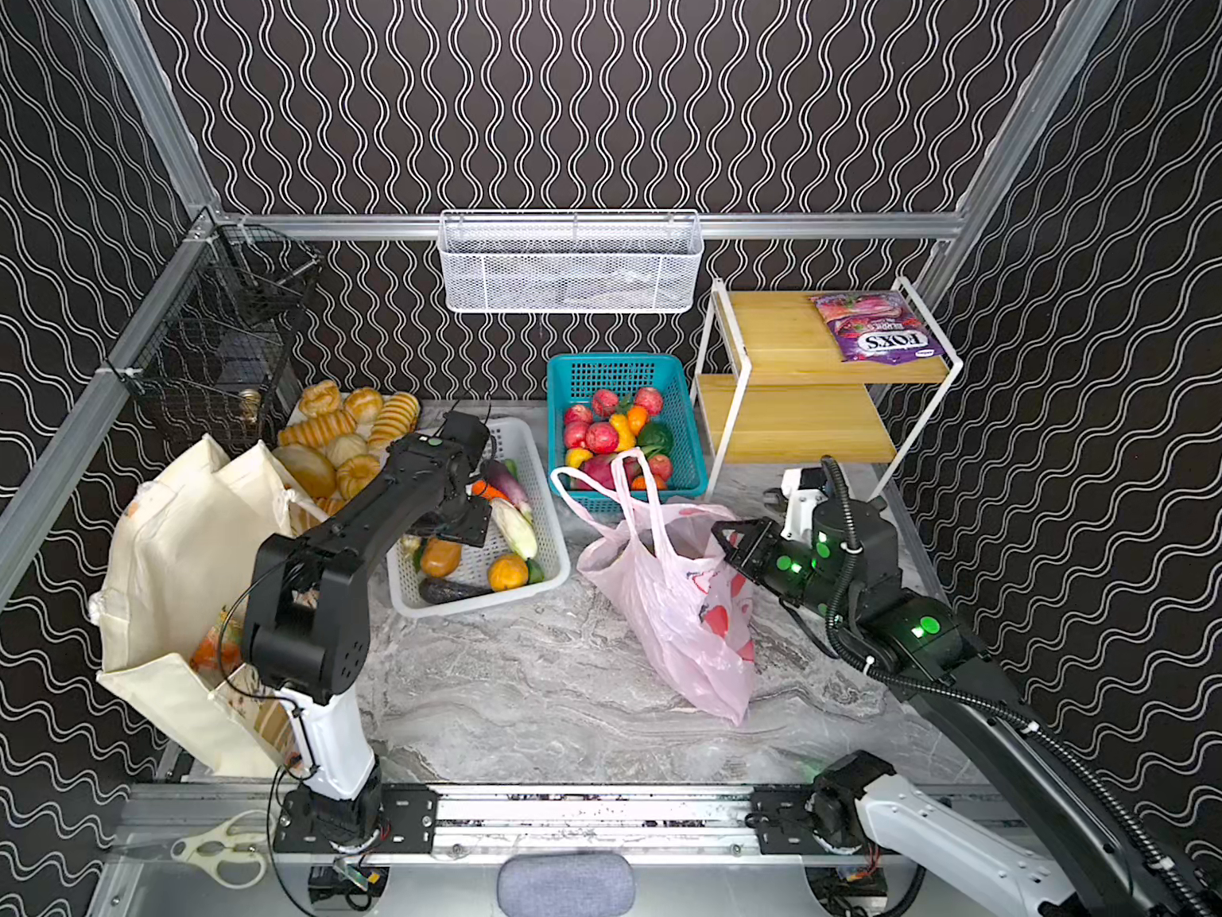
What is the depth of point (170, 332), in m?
0.791
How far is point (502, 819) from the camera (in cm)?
76.8
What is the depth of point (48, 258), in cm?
65.0
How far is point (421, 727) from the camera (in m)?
0.843
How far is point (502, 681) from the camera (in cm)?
87.4
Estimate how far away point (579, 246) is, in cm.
60.3
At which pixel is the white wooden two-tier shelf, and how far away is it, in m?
(785, 376), 0.805 m
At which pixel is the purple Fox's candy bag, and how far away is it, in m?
(882, 325), 0.822 m
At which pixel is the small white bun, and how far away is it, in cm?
(341, 448), 109.1 cm
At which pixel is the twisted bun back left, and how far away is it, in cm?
(319, 398), 118.0 cm
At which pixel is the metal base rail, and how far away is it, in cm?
(695, 821), 76.9 cm
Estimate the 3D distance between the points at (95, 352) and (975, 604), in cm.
129.1
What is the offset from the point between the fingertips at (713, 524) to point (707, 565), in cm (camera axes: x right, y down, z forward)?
-1.7, 4.4, -3.6
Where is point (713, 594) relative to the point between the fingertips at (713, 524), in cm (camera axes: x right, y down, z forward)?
1.2, 9.6, 4.4
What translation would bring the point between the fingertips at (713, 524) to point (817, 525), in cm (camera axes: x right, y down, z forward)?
4.2, -1.8, -19.3
